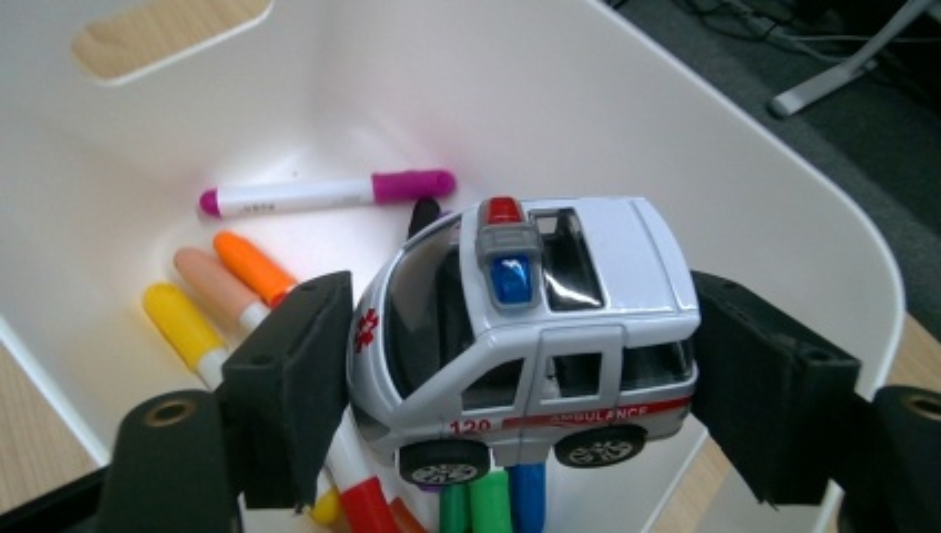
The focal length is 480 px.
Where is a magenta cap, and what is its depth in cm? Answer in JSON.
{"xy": [407, 185], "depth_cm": 27.1}
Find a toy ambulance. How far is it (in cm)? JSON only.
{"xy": [527, 316], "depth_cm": 7.4}
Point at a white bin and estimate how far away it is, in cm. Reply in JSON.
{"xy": [520, 94], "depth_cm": 21.4}
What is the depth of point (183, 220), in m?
0.25
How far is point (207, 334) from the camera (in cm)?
22.2
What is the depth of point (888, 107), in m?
1.54
